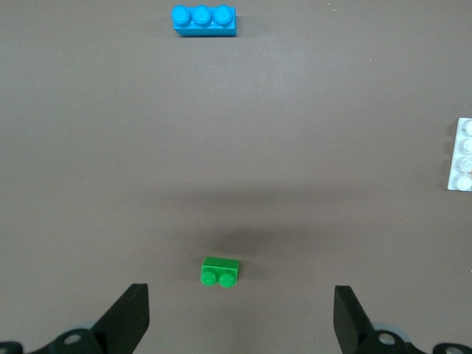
Figure out the distance from the fingertips to the green brick.
A. 208 millimetres
B. 395 millimetres
Answer: B.
